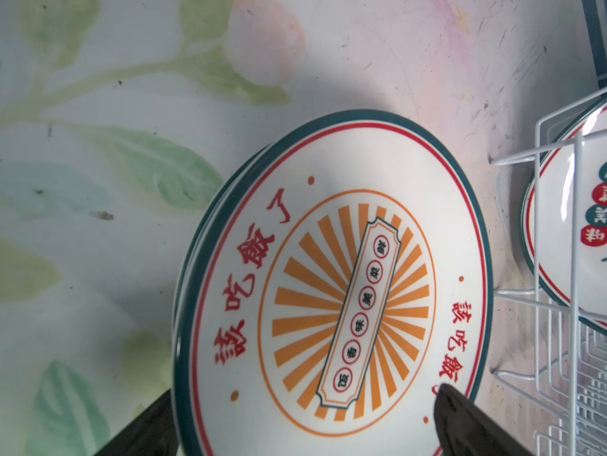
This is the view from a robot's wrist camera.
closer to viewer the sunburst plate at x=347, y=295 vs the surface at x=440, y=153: the sunburst plate at x=347, y=295
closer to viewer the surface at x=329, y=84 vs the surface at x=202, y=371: the surface at x=202, y=371
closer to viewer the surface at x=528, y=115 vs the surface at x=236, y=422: the surface at x=236, y=422
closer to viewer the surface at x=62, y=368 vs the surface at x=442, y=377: the surface at x=62, y=368
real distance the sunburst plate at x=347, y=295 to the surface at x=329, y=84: 113 mm
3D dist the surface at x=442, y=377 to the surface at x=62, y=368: 198 mm
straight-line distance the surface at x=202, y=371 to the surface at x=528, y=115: 357 mm
